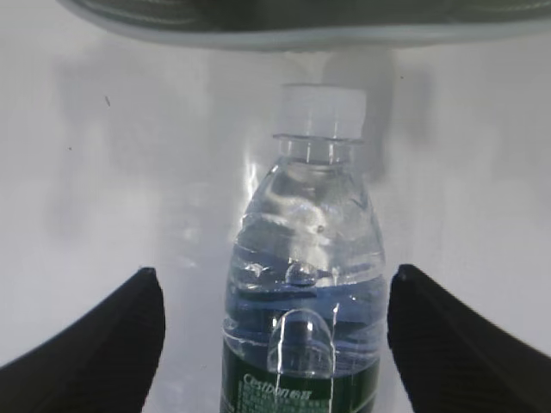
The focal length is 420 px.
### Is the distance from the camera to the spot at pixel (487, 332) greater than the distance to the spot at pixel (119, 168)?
No

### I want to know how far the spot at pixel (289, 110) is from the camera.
About 179 mm

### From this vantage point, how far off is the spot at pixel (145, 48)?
About 179 mm

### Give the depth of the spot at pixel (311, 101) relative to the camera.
About 177 mm

